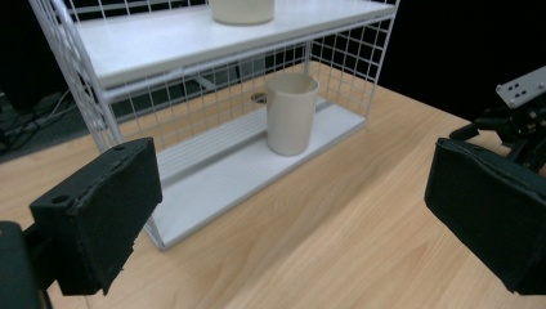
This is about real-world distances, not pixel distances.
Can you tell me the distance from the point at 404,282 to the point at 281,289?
130mm

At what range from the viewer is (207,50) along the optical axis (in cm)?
23.0

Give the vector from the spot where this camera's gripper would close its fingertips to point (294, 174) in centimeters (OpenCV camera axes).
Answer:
(2.1, 2.7, 30.0)

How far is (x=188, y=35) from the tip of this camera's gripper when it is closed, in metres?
0.205

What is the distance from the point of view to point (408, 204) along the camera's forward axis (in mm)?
378

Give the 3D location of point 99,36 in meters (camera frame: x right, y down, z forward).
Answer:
(-0.155, -0.106, 0.249)

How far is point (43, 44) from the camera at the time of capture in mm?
1704

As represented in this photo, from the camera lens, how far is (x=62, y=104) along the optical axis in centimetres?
183.8

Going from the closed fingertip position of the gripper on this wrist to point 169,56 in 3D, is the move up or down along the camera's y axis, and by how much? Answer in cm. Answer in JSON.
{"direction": "up", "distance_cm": 7.9}

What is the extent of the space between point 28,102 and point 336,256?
87.23 inches

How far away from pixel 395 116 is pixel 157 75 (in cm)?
48.3

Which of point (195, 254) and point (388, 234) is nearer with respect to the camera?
point (195, 254)

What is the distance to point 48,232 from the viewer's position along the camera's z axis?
0.187 ft

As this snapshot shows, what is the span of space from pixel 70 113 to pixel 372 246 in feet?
6.752

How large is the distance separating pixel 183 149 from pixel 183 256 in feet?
0.560

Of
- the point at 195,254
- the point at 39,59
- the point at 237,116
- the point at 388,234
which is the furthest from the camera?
the point at 39,59

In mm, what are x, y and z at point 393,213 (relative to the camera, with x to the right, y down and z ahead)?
(157, 76, 365)

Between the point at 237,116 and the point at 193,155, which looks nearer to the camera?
the point at 193,155

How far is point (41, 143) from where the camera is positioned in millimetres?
1526

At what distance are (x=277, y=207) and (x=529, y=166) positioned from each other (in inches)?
13.39

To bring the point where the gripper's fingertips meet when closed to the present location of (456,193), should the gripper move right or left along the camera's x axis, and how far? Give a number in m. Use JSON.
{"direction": "right", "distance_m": 0.042}

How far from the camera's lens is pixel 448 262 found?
312 millimetres

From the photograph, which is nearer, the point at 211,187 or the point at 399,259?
the point at 399,259

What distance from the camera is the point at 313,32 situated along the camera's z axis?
312 millimetres

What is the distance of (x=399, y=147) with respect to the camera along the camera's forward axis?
47.8 cm

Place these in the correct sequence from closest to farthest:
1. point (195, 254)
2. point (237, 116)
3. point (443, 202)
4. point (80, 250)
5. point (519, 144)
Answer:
point (80, 250), point (443, 202), point (195, 254), point (519, 144), point (237, 116)

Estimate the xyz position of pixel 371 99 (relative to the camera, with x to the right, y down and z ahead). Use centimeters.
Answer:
(17.3, -9.7, 49.1)
